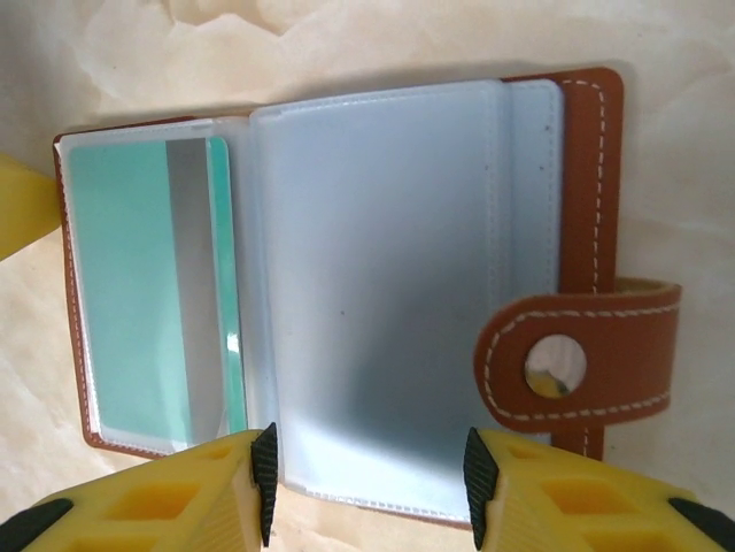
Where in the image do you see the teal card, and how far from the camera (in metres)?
[132,288], 0.130 metres

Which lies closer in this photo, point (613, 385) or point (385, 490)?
point (613, 385)

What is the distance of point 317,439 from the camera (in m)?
0.115

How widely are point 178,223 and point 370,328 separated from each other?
0.196ft

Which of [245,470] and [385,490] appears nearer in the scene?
[245,470]

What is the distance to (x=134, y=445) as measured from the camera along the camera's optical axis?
14.3 cm

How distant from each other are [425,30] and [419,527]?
4.85 inches

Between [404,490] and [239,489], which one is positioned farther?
[404,490]

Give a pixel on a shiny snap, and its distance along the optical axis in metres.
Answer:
(555, 366), 0.081 metres

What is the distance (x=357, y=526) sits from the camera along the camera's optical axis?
12.8 centimetres

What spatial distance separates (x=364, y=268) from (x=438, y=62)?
4.8 centimetres

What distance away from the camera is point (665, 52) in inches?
3.31

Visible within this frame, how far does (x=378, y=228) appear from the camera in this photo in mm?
100

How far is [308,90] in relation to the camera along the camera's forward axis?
0.111 metres

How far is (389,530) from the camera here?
12.4cm

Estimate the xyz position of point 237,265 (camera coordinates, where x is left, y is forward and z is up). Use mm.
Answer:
(34, 116, 4)

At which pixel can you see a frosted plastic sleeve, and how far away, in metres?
[379, 288], 0.103 metres

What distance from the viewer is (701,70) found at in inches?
3.26

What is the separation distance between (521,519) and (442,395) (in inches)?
1.52

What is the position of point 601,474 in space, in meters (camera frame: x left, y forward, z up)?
(-0.036, 0.069, -0.030)
